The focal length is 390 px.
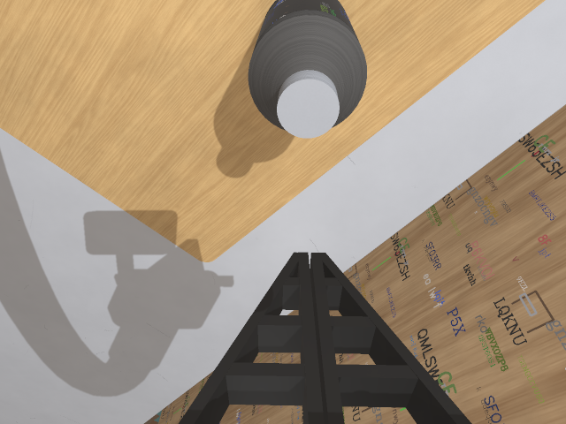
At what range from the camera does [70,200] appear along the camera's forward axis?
15.93 inches

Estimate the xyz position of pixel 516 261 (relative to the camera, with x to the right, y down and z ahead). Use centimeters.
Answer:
(37.5, 7.9, 64.1)

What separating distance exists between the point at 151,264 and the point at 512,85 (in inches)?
15.80

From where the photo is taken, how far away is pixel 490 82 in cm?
31.8

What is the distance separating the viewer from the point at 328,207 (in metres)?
0.40

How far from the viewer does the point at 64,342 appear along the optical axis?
0.56 meters

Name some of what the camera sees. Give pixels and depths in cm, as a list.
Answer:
- bottle (307,67): 19.3 cm

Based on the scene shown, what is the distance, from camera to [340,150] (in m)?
0.36

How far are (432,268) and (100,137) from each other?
2.128 feet

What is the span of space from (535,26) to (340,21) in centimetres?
17.6

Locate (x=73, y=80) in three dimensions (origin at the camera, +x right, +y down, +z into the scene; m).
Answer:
(-0.177, -0.111, 0.326)

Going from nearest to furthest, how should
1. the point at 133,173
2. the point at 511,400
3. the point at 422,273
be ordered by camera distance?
1. the point at 133,173
2. the point at 511,400
3. the point at 422,273

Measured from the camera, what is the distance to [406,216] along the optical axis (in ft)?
1.32

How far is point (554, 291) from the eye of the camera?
0.57m

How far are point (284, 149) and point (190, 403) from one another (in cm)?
125.5

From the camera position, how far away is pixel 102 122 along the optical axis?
34.8 centimetres

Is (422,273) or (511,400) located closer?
(511,400)
